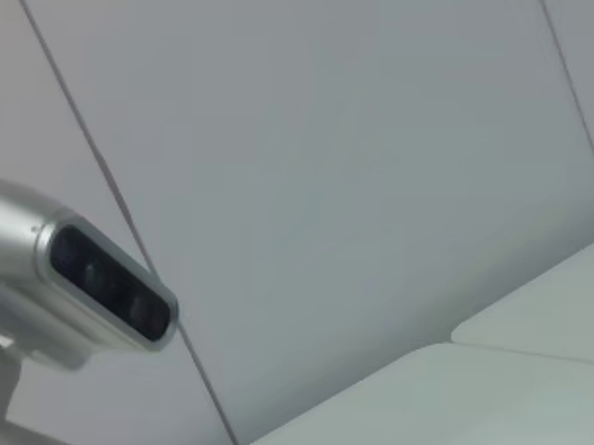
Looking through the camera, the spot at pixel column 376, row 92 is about 92 cm away.
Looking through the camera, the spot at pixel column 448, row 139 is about 95 cm away.
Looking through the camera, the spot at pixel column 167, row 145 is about 86 cm away.
